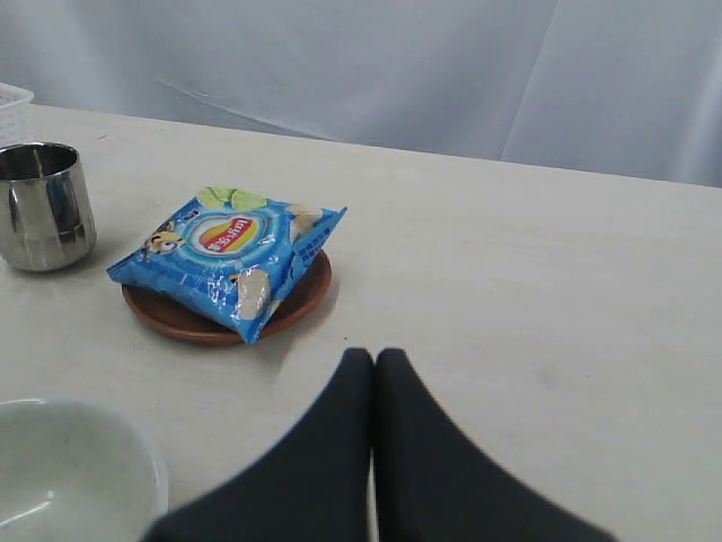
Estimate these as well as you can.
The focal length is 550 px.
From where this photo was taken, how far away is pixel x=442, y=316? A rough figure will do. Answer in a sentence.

It's about 432 millimeters away.

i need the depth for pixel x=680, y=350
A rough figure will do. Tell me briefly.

Around 420 millimeters.

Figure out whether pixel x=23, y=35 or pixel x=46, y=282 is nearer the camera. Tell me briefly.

Pixel x=46, y=282.

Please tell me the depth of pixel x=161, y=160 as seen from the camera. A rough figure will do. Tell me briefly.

Around 640 millimeters.

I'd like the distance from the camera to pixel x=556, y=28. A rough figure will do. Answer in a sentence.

The camera is 835 millimeters from pixel x=556, y=28.

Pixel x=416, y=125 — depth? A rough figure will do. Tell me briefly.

Around 925 millimeters.

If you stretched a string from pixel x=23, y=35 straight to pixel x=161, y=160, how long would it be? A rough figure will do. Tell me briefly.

444 millimeters or so.

